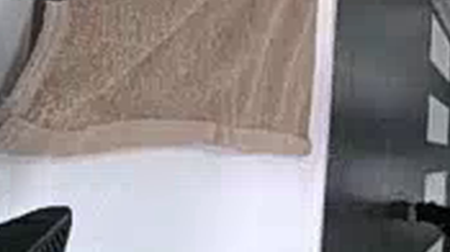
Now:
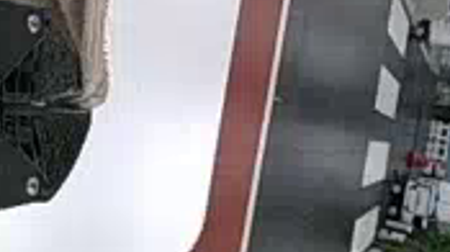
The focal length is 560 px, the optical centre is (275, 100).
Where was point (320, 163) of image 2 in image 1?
[379, 207]
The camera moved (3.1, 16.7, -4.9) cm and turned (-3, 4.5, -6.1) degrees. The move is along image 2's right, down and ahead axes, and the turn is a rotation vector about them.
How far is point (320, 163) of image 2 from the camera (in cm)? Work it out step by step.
In image 1: (379, 207)
Lens distortion: small
With the camera's turn undone = (379, 207) rotated by (3, -4.5, 6.1) degrees = (323, 184)
Shift in y = 184 - 163 = 21 px
Pixels from centre = 184 - 100 = 84 px
Depth = (focal length · move down - pixels from centre · move ahead) / shift = (560 · 16.7 - 84 · (-4.9)) / 21 = (9352 - (-411.6)) / 21 = 9763.6 / 21 = 464.9 cm
